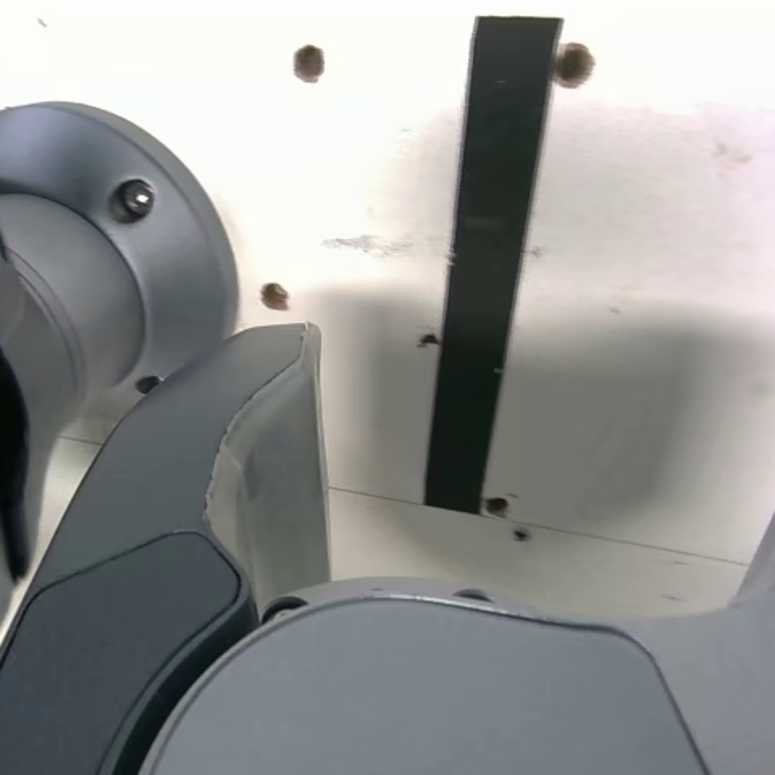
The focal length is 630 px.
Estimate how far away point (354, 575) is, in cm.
25.3
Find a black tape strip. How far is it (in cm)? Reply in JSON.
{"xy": [512, 49], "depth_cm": 15.0}
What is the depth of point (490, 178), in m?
0.17
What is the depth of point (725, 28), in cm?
13.7
